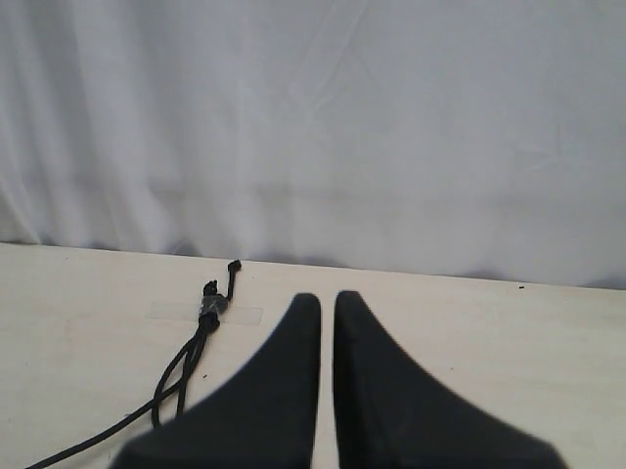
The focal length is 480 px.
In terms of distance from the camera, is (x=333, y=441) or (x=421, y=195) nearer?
(x=333, y=441)

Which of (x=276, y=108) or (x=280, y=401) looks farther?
(x=276, y=108)

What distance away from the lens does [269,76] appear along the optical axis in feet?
1.88

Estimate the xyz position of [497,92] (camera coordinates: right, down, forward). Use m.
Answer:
(0.206, -0.137, 0.540)

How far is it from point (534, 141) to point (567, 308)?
0.703ft

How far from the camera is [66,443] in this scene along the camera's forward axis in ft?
1.47

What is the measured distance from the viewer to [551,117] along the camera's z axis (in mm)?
545

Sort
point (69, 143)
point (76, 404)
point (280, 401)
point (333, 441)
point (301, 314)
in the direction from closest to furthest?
point (280, 401) < point (301, 314) < point (333, 441) < point (76, 404) < point (69, 143)

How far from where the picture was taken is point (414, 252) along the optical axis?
0.66m

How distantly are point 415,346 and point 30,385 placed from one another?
0.41 m

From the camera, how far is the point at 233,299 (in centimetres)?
62.7

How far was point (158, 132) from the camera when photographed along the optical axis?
633mm

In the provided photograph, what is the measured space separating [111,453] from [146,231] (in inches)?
13.58

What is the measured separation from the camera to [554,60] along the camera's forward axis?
0.51 m

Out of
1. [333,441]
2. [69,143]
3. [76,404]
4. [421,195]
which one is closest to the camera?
[333,441]

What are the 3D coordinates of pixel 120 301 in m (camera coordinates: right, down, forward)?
(-0.248, 0.112, 0.629)

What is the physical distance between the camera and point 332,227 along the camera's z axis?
66.5 centimetres

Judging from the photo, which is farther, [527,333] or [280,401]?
[527,333]

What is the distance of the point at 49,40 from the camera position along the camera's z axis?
23.28 inches

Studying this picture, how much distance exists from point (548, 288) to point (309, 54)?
0.43 metres

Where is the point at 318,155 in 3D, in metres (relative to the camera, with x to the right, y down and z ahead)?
(0.008, -0.075, 0.615)

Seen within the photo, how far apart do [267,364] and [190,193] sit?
619 millimetres

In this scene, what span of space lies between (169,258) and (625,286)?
62.6cm
